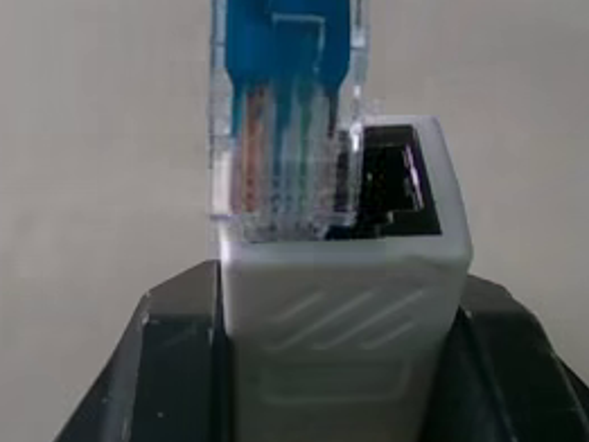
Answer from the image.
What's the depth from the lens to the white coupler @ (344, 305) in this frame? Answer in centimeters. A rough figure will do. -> Approximately 8 cm
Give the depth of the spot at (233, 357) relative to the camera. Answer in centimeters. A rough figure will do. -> Approximately 8 cm
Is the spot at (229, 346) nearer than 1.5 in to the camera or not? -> No
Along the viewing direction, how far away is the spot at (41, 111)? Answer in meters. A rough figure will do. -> Approximately 0.13 m
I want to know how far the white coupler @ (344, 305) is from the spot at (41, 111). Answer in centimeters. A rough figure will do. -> Approximately 7 cm
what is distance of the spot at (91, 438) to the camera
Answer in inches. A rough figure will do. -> Approximately 3 in
